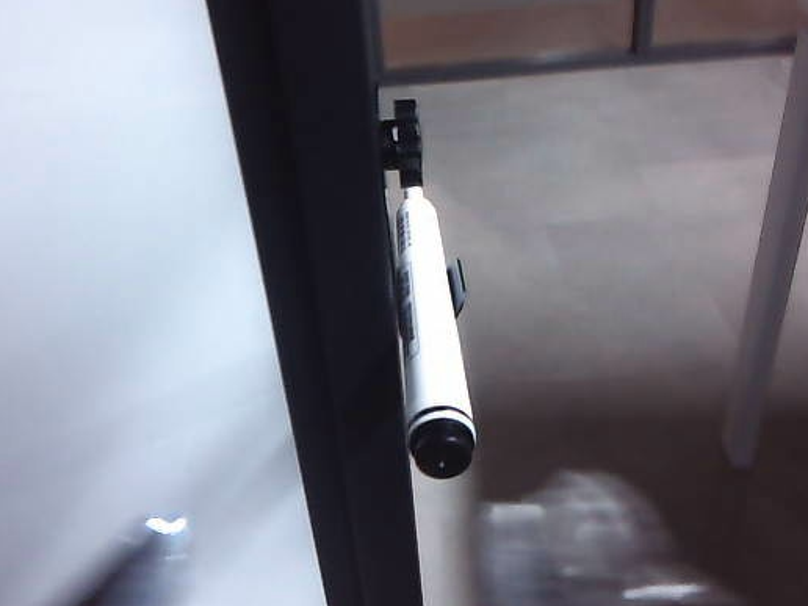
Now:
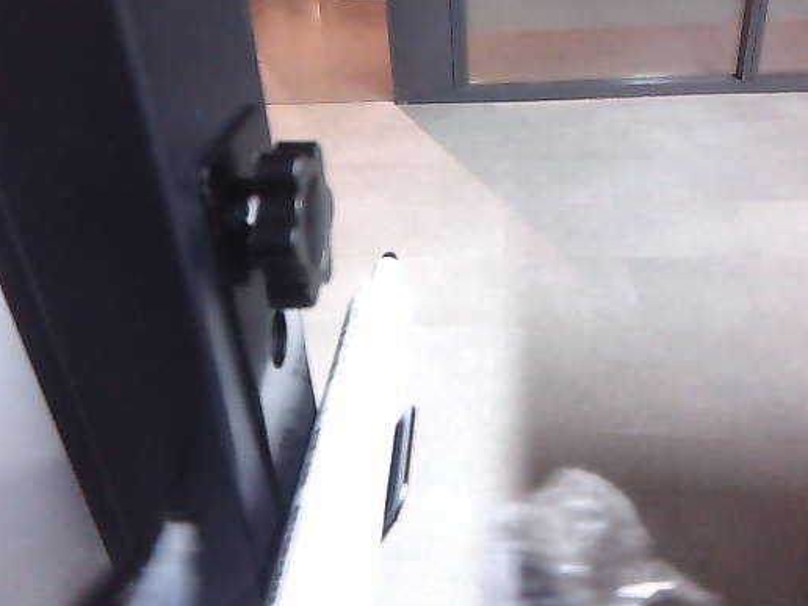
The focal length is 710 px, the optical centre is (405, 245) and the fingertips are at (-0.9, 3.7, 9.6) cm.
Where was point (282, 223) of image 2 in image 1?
[416, 139]
